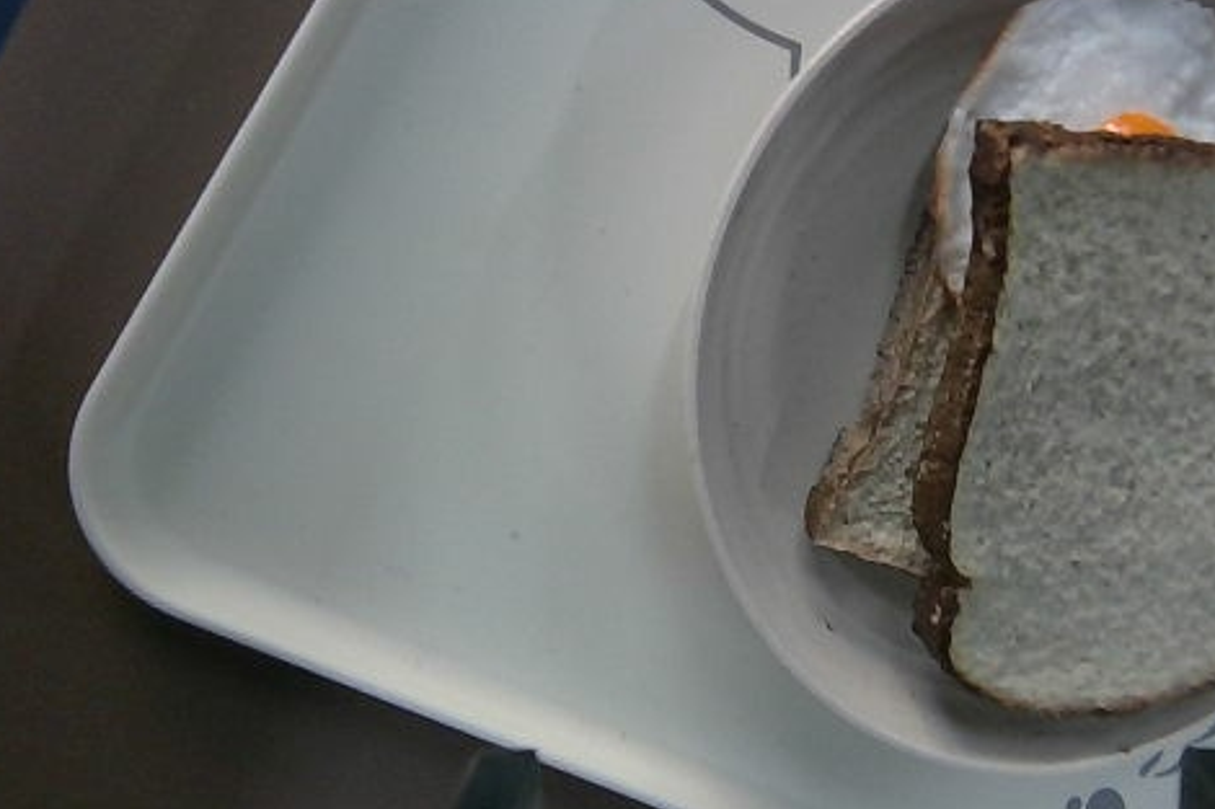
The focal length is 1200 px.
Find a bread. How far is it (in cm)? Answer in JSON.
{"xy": [1159, 357], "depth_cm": 25.3}
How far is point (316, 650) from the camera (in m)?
0.261
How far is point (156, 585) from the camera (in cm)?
24.6
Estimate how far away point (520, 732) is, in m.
0.280
